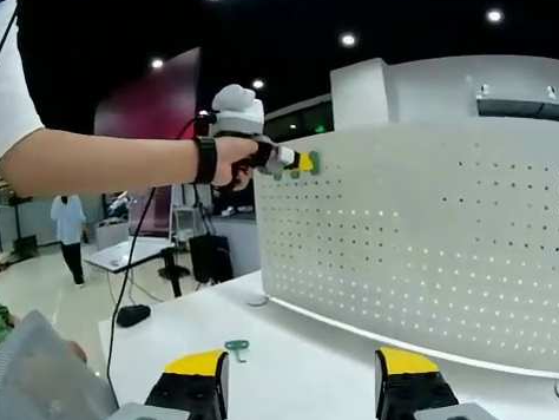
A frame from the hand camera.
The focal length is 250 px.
Query: Depth of the surface at (x=350, y=164) from the viewer? Round it.
Result: 40 cm
Query: Depth of the surface at (x=294, y=281) from the viewer? Round it.
Result: 53 cm
Query: Depth of the surface at (x=105, y=329) from the viewer? Round it.
Result: 43 cm
Query: Depth of the surface at (x=436, y=250) from the viewer? Round it.
Result: 30 cm
